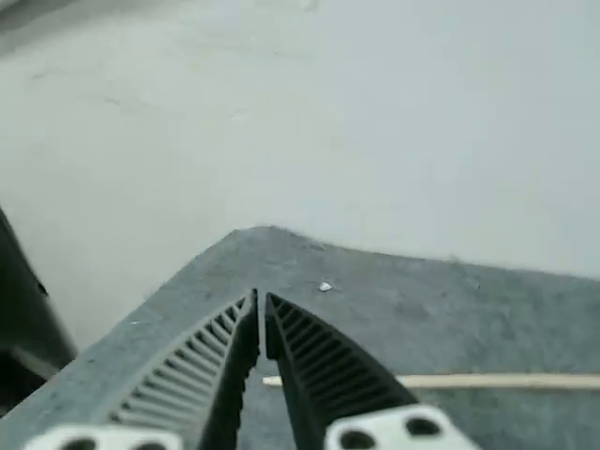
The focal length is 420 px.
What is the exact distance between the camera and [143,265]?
1.697 feet

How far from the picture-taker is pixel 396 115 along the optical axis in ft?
0.796

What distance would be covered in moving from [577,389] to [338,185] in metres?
0.174

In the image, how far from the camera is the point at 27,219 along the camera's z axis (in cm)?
62.4

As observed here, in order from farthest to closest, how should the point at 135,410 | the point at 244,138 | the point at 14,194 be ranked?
the point at 14,194 > the point at 244,138 > the point at 135,410

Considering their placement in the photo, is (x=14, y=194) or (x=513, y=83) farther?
(x=14, y=194)

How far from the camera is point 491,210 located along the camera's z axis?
24.4 cm

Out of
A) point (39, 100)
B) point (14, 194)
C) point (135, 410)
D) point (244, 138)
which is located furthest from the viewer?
point (14, 194)

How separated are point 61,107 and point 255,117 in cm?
24.6

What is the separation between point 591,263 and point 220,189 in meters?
0.272

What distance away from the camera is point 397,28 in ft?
0.715

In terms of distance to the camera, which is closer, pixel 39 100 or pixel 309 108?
pixel 309 108

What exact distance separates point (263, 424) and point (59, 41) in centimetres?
36.1

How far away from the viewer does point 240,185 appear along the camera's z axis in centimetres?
34.7

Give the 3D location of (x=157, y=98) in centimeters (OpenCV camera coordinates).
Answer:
(-11.5, -10.4, 34.7)

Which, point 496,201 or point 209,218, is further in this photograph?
point 209,218

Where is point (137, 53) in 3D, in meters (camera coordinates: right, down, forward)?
(-0.127, -0.136, 0.334)

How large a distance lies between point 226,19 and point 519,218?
217 mm

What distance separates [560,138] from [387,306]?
13.1cm

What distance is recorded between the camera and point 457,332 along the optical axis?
0.236m

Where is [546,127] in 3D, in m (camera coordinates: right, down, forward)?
(0.121, -0.049, 0.207)

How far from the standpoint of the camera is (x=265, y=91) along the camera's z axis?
0.917 feet

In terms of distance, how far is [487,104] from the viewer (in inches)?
8.50
